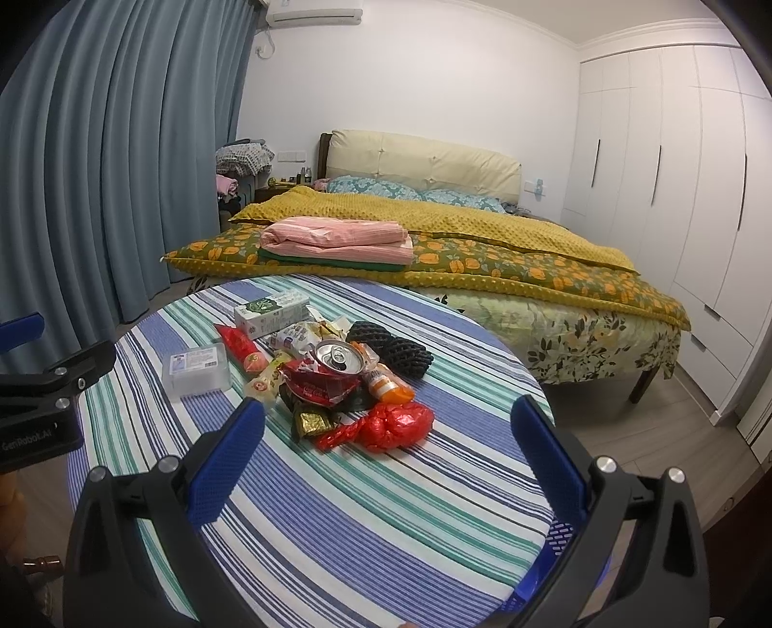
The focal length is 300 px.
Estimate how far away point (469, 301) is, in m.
0.701
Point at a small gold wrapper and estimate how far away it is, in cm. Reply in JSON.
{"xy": [312, 419], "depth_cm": 28.1}
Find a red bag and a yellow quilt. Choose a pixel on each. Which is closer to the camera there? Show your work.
Red bag: pixel (390, 426), depth ≈ 27.9 cm
Yellow quilt: pixel (427, 219), depth ≈ 107.2 cm
Comparison: 27.9 < 107.2
Closer: red bag
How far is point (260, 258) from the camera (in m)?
0.631
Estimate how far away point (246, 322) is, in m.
0.398
